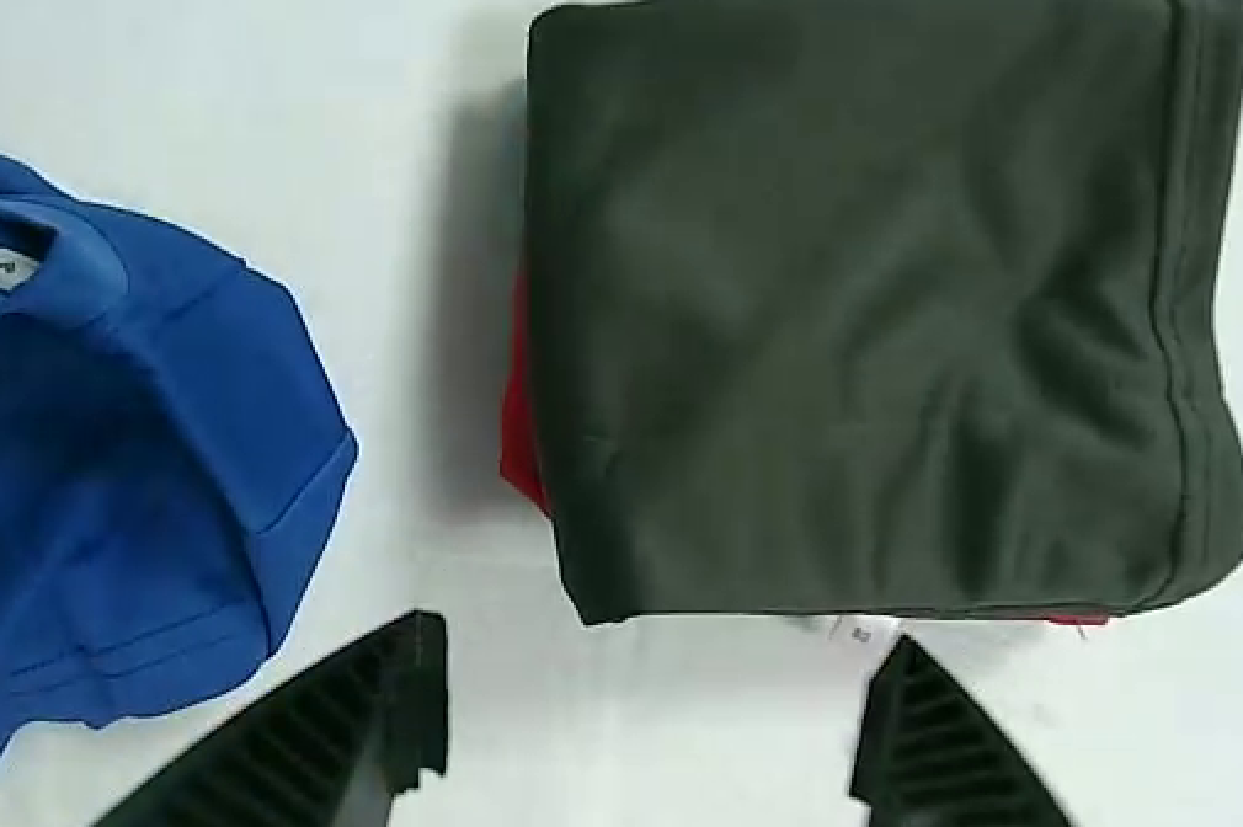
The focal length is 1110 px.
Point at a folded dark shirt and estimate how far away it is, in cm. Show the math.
Position in the image: (877, 296)
Opposite edges: (530, 300), (1212, 300)
Size in the image = 1212 - 530 = 682 px
Actual size ≈ 16.3 cm
Distance = focal length * actual size / size in the image = 1110 * 16.3 / 682 = 26.5 cm
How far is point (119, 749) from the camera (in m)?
0.27
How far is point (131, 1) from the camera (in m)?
0.30
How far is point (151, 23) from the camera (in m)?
0.30
